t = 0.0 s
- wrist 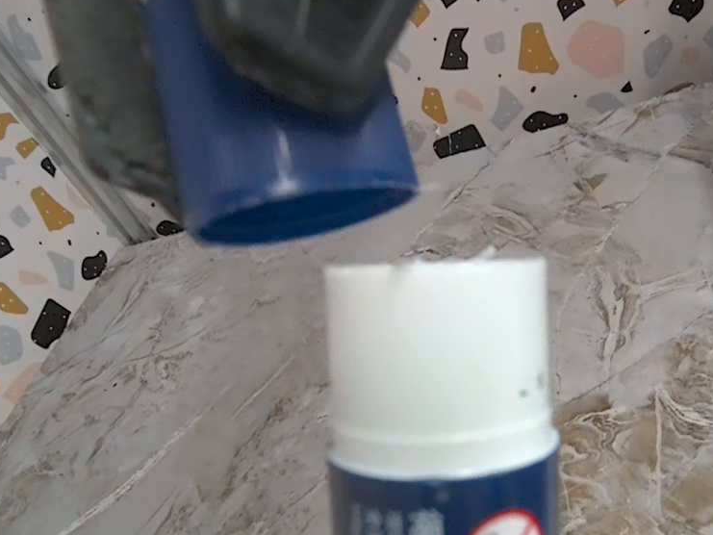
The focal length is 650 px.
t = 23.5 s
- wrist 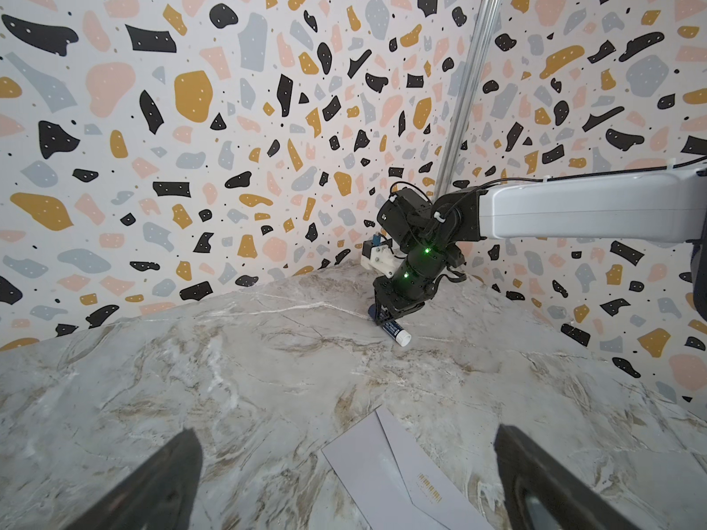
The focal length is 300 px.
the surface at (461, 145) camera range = 81.6 cm
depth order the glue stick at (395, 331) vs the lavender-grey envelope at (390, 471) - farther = the glue stick
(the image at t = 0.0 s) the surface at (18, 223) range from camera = 78.6 cm
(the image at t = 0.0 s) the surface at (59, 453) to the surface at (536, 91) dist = 56.4 cm
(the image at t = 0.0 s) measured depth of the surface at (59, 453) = 59.8 cm
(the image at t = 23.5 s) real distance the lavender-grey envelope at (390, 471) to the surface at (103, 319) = 52.7 cm
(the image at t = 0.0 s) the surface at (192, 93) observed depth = 6.9 cm
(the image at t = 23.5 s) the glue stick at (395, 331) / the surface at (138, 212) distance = 46.9 cm
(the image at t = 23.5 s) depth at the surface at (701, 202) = 24.1 cm
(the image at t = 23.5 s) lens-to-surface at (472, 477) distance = 36.2 cm
